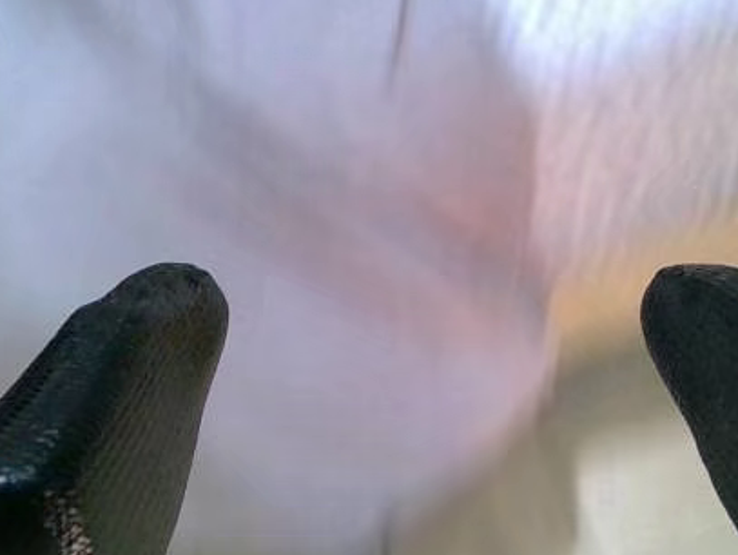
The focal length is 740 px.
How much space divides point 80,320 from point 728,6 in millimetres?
386

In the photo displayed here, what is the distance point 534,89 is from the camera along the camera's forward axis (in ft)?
1.223

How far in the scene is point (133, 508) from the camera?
2.83 inches

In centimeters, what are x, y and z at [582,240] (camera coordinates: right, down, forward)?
(13.7, -2.4, 46.3)

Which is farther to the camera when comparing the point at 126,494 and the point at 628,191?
the point at 628,191

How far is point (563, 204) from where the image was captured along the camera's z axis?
43.5 cm

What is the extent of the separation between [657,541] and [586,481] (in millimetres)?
76

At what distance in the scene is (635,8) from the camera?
369mm

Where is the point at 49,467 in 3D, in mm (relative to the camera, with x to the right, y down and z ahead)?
(-26, 15, 61)

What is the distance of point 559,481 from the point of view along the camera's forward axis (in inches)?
27.15

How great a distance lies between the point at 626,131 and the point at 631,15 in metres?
0.065

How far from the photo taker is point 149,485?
0.249ft

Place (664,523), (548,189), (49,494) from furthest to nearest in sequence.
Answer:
(664,523), (548,189), (49,494)

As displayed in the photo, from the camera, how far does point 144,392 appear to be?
0.075m

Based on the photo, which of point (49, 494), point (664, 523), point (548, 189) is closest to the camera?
point (49, 494)

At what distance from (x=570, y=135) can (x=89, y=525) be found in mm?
374

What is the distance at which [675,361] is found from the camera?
9.7 centimetres

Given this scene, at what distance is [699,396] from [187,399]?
0.063m

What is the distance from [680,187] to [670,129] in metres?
0.054

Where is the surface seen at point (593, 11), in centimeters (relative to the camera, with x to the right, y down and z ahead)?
(11.8, -13.9, 37.2)

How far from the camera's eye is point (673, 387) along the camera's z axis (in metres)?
0.099

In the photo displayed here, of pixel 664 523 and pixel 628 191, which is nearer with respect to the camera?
pixel 628 191
